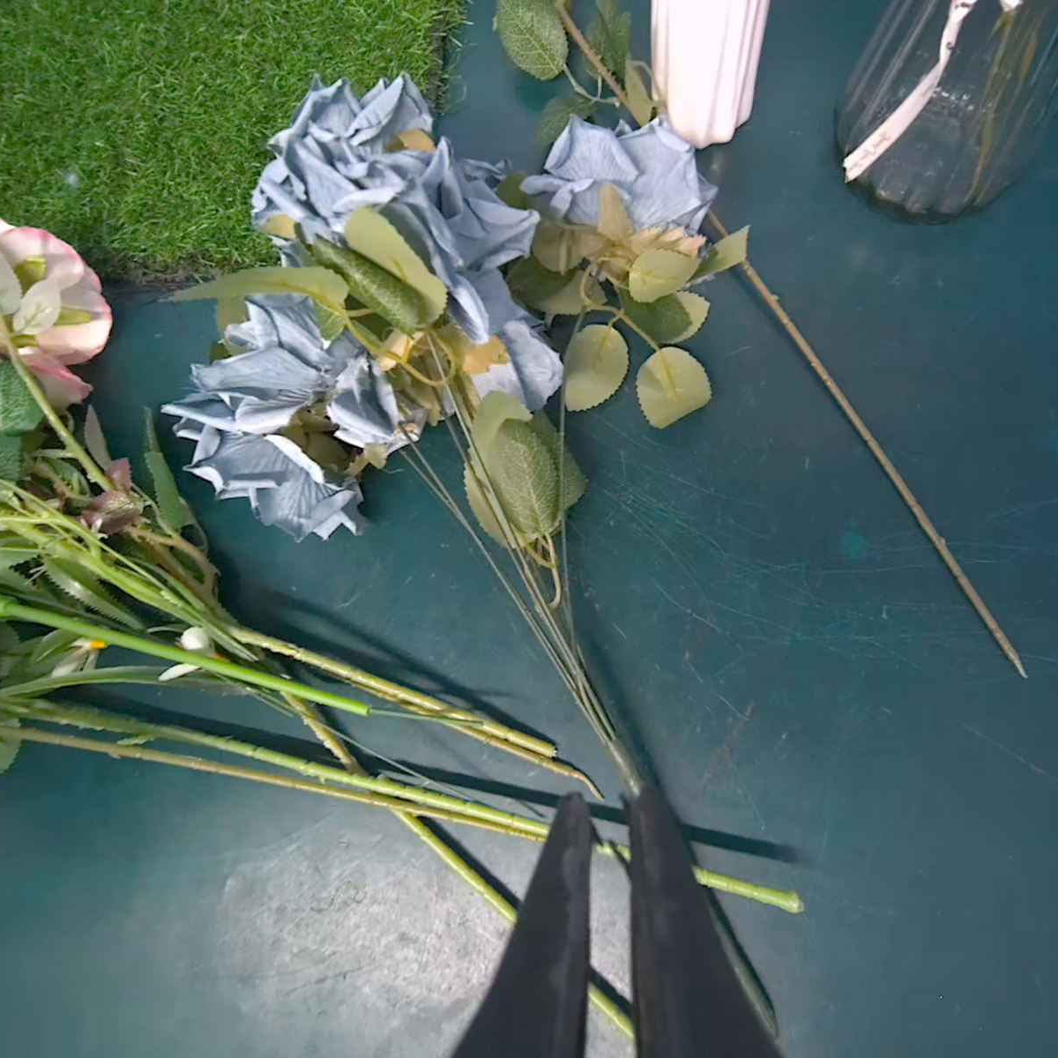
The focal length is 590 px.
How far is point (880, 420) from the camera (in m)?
0.306
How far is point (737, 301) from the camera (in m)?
0.328
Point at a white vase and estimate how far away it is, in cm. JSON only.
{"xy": [706, 34], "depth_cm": 28.3}
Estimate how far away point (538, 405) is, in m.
0.297
